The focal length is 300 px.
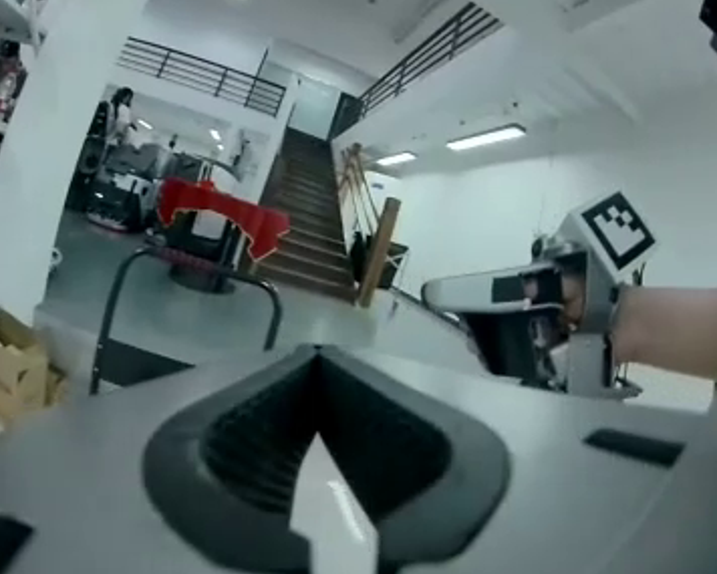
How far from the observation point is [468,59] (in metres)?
2.304

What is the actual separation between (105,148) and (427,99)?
11.957 feet

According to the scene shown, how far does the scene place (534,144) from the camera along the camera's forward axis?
305.2 centimetres

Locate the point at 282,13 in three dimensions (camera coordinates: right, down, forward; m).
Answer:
(-1.575, -6.045, 4.828)

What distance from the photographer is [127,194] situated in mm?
2513

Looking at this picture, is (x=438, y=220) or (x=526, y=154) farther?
(x=438, y=220)

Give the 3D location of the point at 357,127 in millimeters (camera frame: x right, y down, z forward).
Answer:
(35, -2845, 4974)

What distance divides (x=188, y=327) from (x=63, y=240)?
148.6 centimetres

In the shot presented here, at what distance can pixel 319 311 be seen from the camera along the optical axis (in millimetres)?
2815

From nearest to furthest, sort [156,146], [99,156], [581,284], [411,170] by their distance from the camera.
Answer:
1. [581,284]
2. [99,156]
3. [156,146]
4. [411,170]

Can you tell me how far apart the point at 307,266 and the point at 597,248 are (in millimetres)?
3449

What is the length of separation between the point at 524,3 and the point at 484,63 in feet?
2.821

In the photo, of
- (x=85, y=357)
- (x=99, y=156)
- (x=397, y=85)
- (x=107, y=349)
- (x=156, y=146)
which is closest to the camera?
(x=107, y=349)

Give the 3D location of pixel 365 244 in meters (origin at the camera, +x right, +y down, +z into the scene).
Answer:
(0.092, -0.520, 3.803)

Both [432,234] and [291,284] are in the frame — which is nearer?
[291,284]

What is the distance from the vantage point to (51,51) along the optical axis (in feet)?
1.807

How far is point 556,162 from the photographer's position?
2.785m

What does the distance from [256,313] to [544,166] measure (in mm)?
3227

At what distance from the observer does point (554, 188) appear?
2.818 m

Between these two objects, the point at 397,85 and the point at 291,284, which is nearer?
the point at 291,284

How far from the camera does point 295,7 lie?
472.6cm

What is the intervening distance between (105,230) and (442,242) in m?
4.273

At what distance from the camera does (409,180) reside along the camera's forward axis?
5494mm
